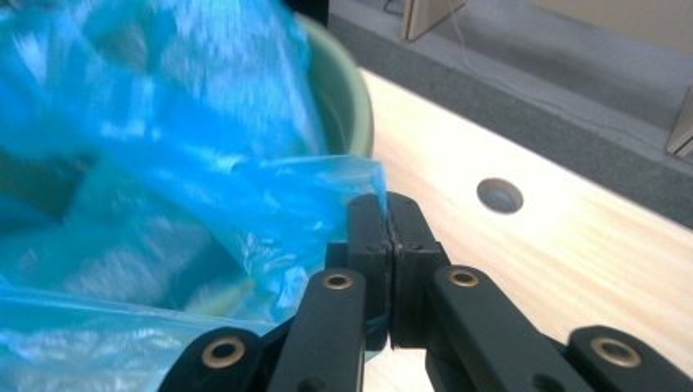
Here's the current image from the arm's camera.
Compare point [401, 183] with point [634, 103]: which one is closer to the camera? point [401, 183]
In terms of distance from the camera, does point [639, 97] exceed point [451, 249]? Answer yes or no. Yes.
Report the depth value at point [355, 309]. I need it in cm. 6
